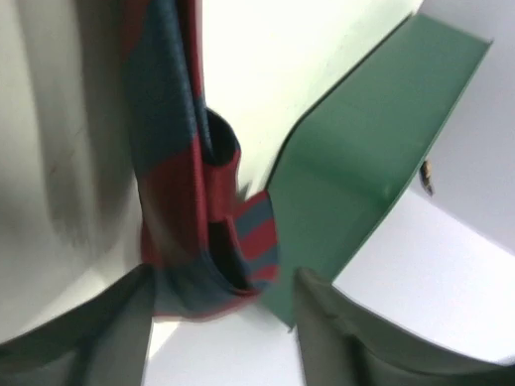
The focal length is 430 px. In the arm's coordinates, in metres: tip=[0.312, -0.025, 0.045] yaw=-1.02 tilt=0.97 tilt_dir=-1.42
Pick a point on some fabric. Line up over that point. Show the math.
Fabric: at (210, 253)
Where the gripper would land: (135, 209)
Error right in the picture ≈ -0.003 m
Error up in the picture ≈ 0.024 m (measured parallel to the ground, though from here the point appears below the landing spot)
Picture right, in the arm's axes = (cos(yaw), sin(yaw)) = (cos(-1.02), sin(-1.02)) = (0.523, -0.852)
Picture up, in the arm's axes = (-sin(yaw), cos(yaw)) = (0.852, 0.523)
Move = error right × picture right + error up × picture up = -0.003 × (0.523, -0.852) + 0.024 × (0.852, 0.523) = (0.019, 0.015) m
Goal = tip + move = (0.312, -0.025) + (0.019, 0.015) = (0.331, -0.010) m
Length of the move = √(0.019² + 0.015²) = 0.024 m
Lined up before moving (within 0.02 m)? 0.024 ≥ 0.02, so no
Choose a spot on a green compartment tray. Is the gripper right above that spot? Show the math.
Green compartment tray: at (360, 140)
Where the gripper would land: (135, 209)
Error right in the picture ≈ 0.146 m
Error up in the picture ≈ -0.102 m (measured parallel to the ground, though from here the point appears above the landing spot)
Picture right, in the arm's axes = (cos(yaw), sin(yaw)) = (cos(-1.02), sin(-1.02)) = (0.523, -0.852)
Picture up, in the arm's axes = (-sin(yaw), cos(yaw)) = (0.852, 0.523)
Move = error right × picture right + error up × picture up = 0.146 × (0.523, -0.852) + (-0.102) × (0.852, 0.523) = (-0.011, -0.178) m
Goal = tip + move = (0.312, -0.025) + (-0.011, -0.178) = (0.301, -0.203) m
Length of the move = √((-0.011)² + (-0.178)²) = 0.178 m
Lined up (within 0.02 m)? 0.178 ≥ 0.02, so no
